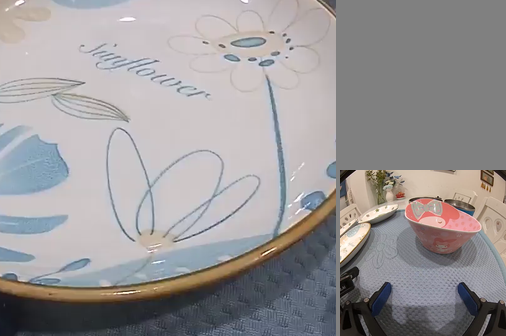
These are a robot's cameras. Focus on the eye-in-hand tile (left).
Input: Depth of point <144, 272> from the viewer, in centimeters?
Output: about 9.2 cm
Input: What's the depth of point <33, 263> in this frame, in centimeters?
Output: about 9.6 cm
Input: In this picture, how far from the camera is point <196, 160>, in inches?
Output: about 5.0 in
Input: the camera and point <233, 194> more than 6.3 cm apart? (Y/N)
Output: Y
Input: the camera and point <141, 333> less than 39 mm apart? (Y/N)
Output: N
